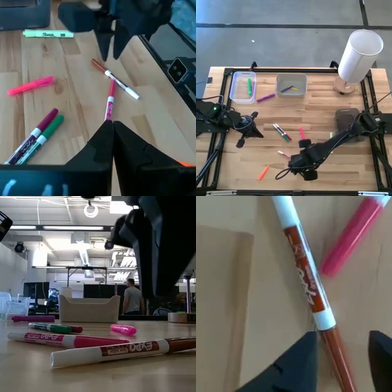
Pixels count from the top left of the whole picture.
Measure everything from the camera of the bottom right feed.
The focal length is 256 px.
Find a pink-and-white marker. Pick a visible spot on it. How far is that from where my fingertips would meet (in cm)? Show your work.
Where the fingertips would meet: at (346, 340), depth ≈ 10.9 cm
Pink-and-white marker: at (360, 222), depth ≈ 13.3 cm
Ahead = object depth - fingertip depth = 13.3 - 10.9 = 2.4 cm
Right of the fingertips ≈ 0.9 cm
Down from the fingertips ≈ -5.7 cm
Straight-line distance = √(ahead² + right² + down²) = √(2.4² + 0.9² + (-5.7)²) = 6.2 cm
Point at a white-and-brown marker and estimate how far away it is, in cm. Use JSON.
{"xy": [304, 273], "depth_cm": 13.7}
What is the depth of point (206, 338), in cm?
15.1
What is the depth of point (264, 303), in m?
0.15
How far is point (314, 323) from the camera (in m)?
0.15
